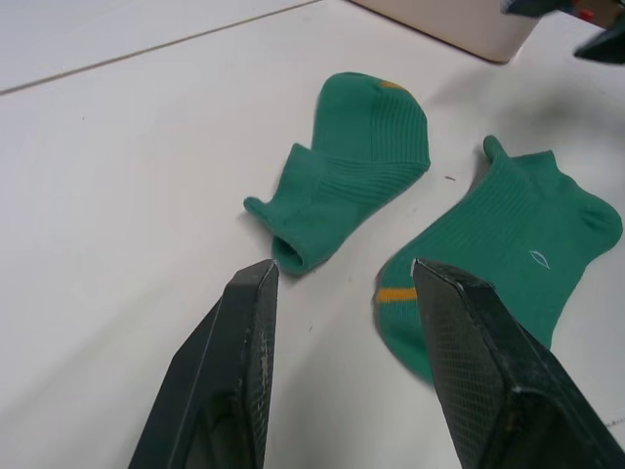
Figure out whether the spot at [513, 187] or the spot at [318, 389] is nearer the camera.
Pretty sure it's the spot at [318, 389].
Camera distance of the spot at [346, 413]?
Approximately 0.147 m.
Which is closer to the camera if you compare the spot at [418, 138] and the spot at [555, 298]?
It looks like the spot at [555, 298] is nearer.
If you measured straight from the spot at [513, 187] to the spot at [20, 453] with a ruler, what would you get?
Around 0.264 m, point to point.
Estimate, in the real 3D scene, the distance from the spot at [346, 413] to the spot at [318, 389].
Close to 0.014 m.
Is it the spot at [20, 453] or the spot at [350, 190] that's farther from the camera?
The spot at [350, 190] is deeper.
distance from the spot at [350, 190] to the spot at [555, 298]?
I get 0.120 m.
